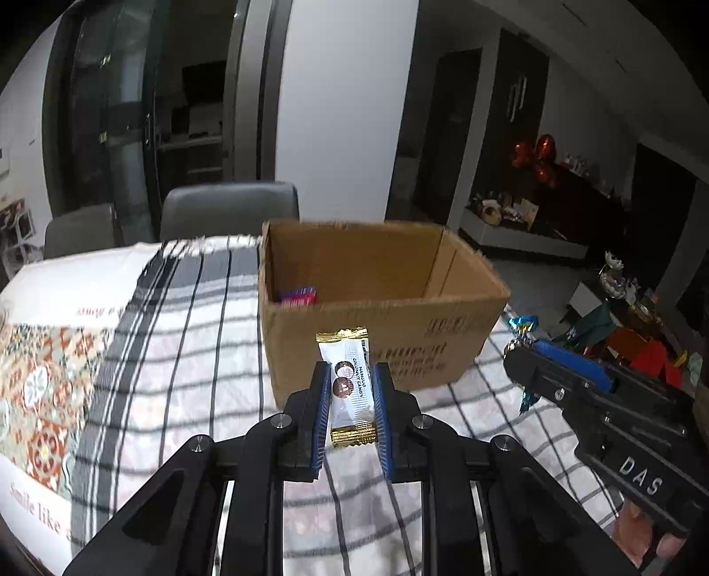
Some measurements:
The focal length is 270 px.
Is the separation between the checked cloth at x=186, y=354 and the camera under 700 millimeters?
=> yes
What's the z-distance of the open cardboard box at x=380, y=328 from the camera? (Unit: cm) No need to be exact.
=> 22 centimeters
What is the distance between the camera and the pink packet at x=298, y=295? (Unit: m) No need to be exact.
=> 0.35 meters
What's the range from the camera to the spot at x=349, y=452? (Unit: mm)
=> 248 millimeters
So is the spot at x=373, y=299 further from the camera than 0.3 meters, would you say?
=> yes
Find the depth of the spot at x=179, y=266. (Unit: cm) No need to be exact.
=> 47 centimeters
